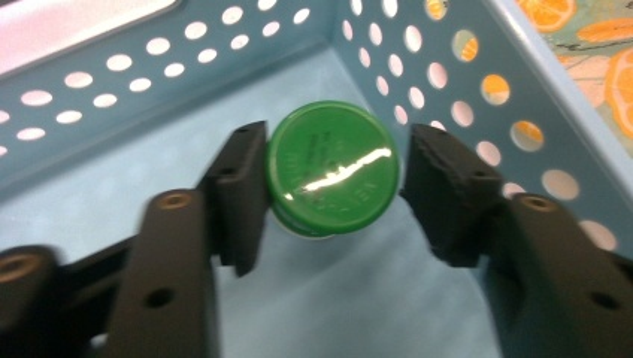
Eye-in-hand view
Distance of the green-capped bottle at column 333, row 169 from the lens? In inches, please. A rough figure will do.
Looks like 4 in.
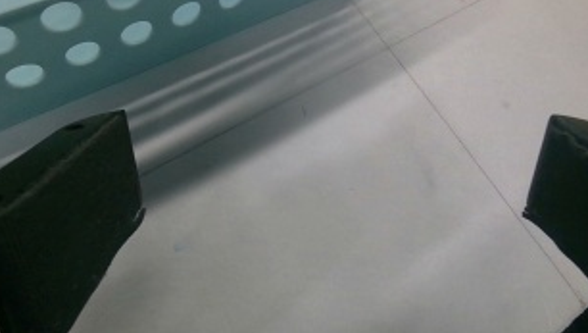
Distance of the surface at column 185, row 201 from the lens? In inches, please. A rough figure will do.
Looks like 5 in.
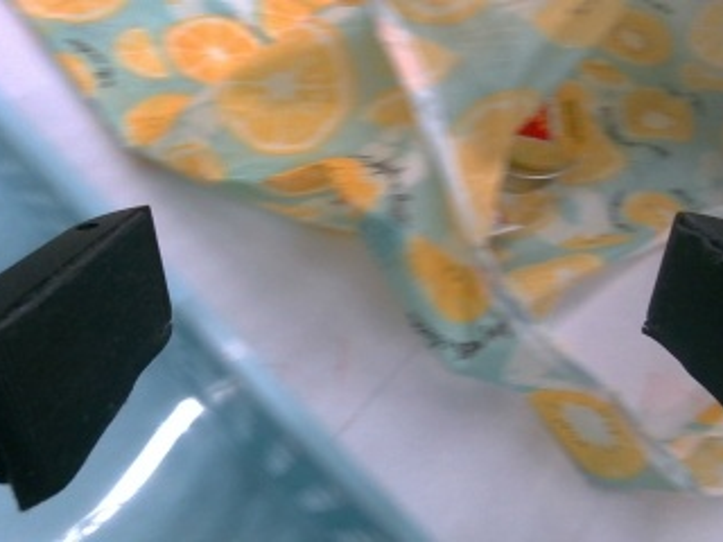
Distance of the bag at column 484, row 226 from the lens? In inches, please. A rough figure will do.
Looks like 6 in.
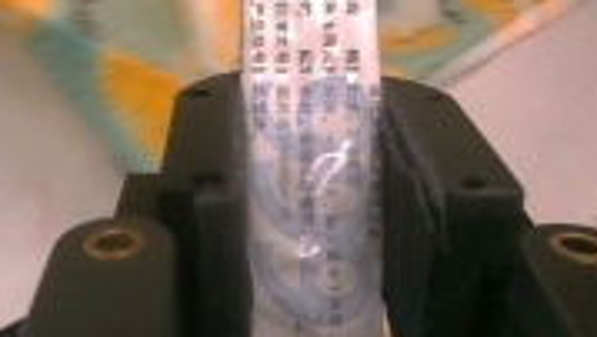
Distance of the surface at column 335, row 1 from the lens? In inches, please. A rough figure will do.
Looks like 4 in.
